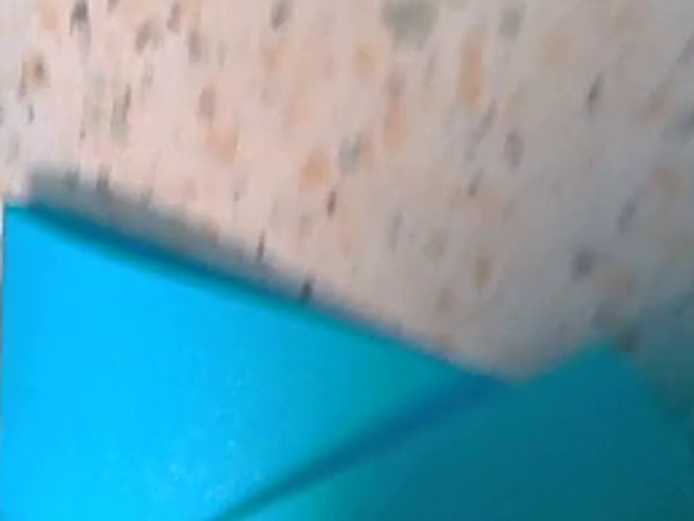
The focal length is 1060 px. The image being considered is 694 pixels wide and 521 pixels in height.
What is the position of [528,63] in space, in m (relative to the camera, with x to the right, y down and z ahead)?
(0.013, -0.014, 0.077)

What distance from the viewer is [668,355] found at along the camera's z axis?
75 millimetres

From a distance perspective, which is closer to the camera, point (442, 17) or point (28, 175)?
point (442, 17)

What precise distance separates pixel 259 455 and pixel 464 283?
2.5 cm

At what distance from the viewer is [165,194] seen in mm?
98

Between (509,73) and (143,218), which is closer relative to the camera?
(509,73)

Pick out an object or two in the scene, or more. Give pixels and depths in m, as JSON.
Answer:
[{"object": "paper", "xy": [211, 452], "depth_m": 0.096}]

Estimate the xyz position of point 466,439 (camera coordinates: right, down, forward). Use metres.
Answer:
(0.009, 0.014, 0.079)

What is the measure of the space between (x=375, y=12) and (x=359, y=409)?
0.032 meters

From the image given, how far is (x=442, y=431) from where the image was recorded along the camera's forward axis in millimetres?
80

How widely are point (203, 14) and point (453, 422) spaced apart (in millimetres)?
41

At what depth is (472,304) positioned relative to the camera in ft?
0.272

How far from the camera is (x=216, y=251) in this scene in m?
0.096

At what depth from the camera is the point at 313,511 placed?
0.284 feet

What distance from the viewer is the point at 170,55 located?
0.095 metres

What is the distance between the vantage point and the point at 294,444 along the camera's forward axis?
90 millimetres
